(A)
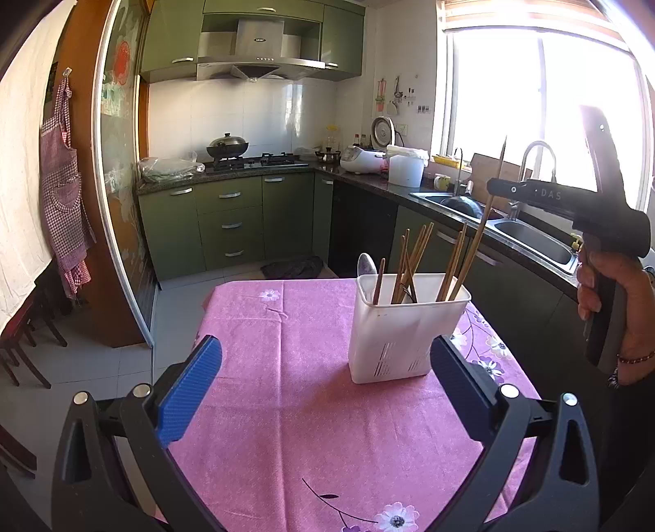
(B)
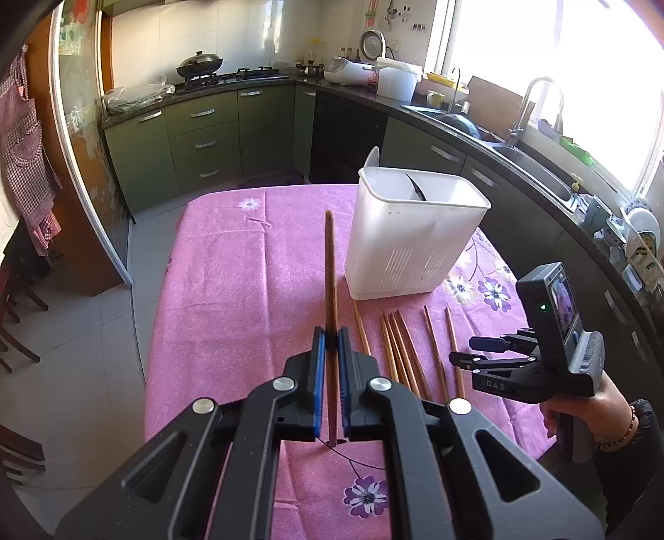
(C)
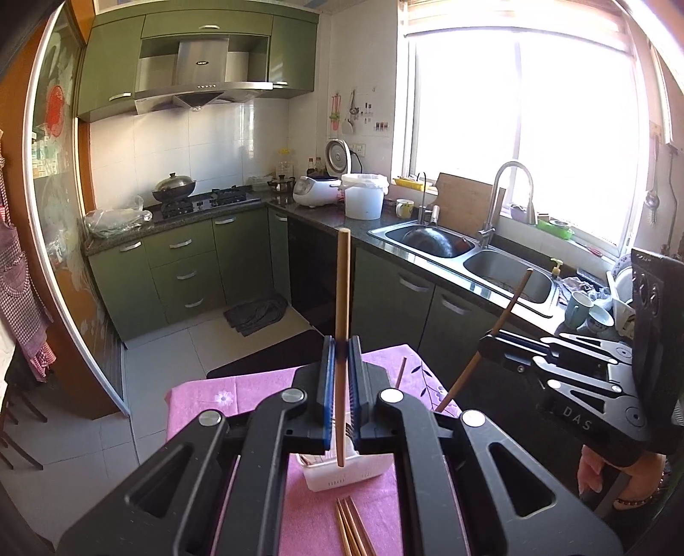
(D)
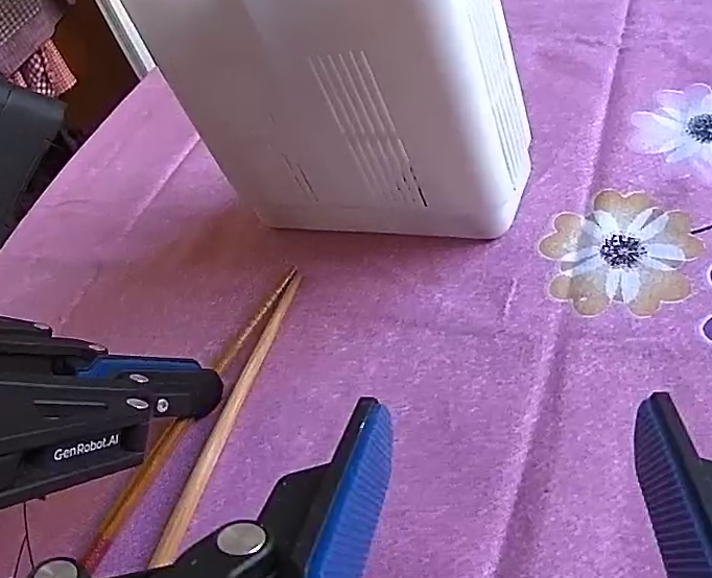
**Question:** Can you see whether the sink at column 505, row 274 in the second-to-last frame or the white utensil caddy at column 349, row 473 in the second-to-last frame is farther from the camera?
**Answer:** That's the sink.

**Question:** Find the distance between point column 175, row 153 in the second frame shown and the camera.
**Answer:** 50.2 inches, roughly.

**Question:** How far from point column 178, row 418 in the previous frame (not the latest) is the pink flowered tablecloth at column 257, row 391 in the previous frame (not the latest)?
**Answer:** They're about 7.3 inches apart.

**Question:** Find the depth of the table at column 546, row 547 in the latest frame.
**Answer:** 6.8 inches from the camera.

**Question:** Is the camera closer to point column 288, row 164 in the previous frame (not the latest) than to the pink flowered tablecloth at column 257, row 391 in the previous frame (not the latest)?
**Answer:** no

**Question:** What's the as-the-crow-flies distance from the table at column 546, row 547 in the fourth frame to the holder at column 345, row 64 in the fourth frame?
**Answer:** Looks like 6.6 inches.

